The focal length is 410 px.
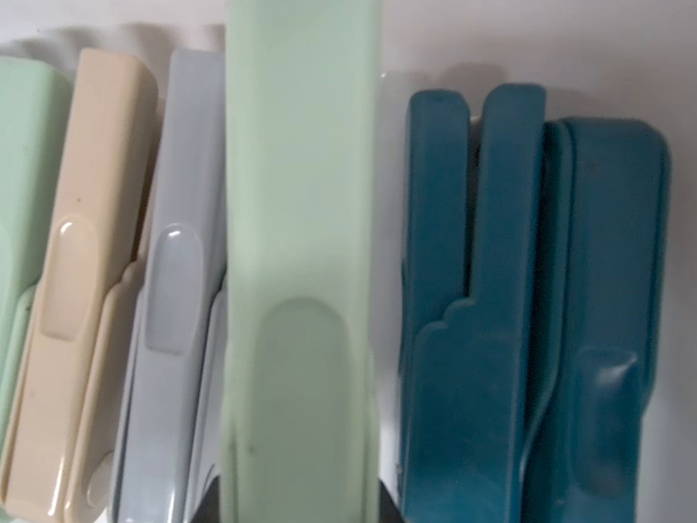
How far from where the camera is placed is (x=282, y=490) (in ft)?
0.213

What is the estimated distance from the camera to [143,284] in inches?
4.85

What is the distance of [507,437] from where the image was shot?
0.401ft

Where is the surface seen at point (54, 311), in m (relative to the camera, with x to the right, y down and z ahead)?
(-0.091, 0.014, 0.116)

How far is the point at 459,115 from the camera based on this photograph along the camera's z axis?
0.127 meters

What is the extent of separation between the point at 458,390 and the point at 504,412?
1.3 centimetres

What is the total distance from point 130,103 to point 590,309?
0.464 ft

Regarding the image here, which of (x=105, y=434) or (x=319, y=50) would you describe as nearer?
(x=319, y=50)

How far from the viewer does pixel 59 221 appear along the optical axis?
116 mm

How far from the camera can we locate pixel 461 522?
121 mm

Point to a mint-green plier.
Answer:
[304,205]

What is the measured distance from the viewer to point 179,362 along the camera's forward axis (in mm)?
116

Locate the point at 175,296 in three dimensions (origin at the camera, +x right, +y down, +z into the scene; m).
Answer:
(-0.051, 0.010, 0.116)

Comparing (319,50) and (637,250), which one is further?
(637,250)

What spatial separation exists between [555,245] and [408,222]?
0.040 meters

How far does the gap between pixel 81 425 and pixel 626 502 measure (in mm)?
153

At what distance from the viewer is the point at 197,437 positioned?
116mm
